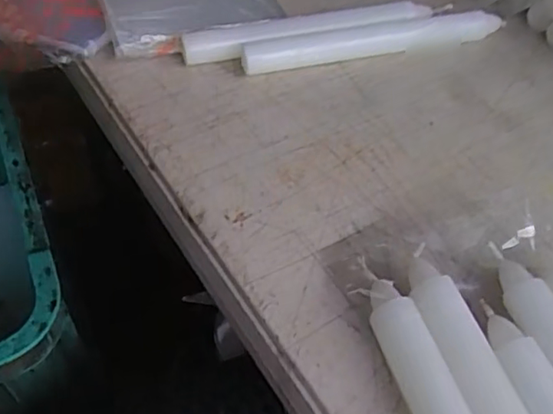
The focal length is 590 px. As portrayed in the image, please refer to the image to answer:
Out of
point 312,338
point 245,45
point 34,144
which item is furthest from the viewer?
point 34,144

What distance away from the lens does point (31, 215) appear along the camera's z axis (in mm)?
527

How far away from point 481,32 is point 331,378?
0.308m

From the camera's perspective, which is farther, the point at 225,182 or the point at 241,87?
the point at 241,87

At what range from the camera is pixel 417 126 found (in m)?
0.385

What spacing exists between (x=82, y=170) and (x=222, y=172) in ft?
2.998

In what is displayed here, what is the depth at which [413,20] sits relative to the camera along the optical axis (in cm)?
44.0

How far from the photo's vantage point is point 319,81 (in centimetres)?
41.3

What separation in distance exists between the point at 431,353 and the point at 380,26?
265 millimetres

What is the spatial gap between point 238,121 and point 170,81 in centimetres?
6.2

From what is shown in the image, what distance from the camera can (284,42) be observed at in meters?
0.414

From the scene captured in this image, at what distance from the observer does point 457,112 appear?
399mm

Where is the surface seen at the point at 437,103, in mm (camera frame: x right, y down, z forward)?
(110, -71, 403)

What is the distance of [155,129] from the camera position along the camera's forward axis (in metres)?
0.373

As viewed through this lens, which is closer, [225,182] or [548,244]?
[548,244]

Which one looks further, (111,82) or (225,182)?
(111,82)

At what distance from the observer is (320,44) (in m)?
0.420

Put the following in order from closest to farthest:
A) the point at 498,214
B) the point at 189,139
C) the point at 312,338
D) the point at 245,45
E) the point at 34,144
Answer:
1. the point at 312,338
2. the point at 498,214
3. the point at 189,139
4. the point at 245,45
5. the point at 34,144

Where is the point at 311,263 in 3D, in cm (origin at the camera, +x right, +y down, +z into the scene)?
(1.9, 3.0, 31.1)

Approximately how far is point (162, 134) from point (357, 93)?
137mm

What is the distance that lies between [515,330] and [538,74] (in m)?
0.235

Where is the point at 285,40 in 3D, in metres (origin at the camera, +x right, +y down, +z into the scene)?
(0.006, -0.117, 0.415)

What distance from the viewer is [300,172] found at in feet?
1.161
